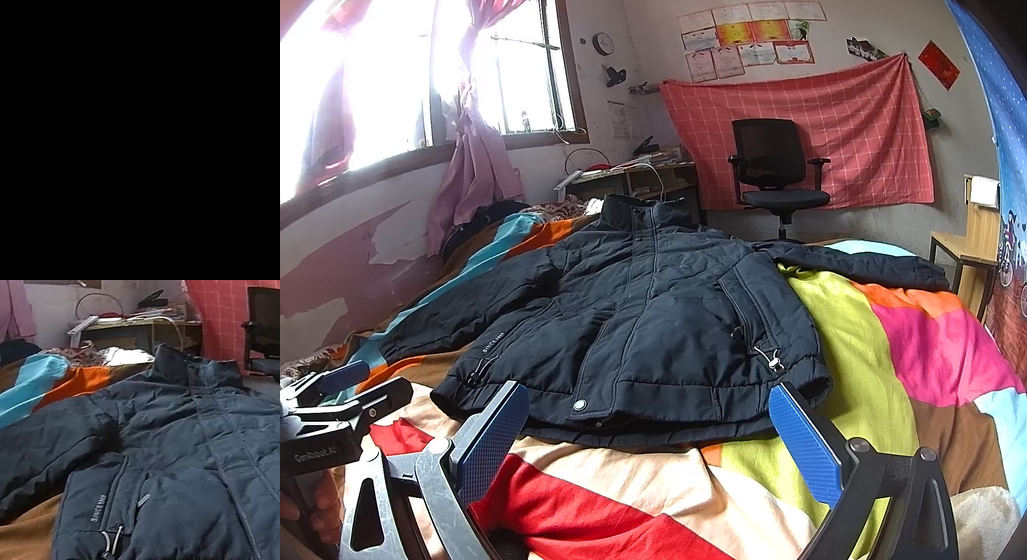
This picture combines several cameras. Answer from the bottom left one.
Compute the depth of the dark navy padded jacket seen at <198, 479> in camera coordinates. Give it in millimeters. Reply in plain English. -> From the lens, the dark navy padded jacket seen at <198, 479> is about 376 mm away.
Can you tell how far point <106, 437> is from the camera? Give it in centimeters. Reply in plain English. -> The z-distance from the camera to point <106, 437> is 53.8 cm.
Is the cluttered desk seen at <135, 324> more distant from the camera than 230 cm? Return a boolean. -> false
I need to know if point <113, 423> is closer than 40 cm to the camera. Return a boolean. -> false
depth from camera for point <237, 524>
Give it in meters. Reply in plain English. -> Point <237, 524> lies at roughly 0.285 m from the camera.
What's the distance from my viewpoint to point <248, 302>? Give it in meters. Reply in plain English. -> From the lens, point <248, 302> is about 1.695 m away.
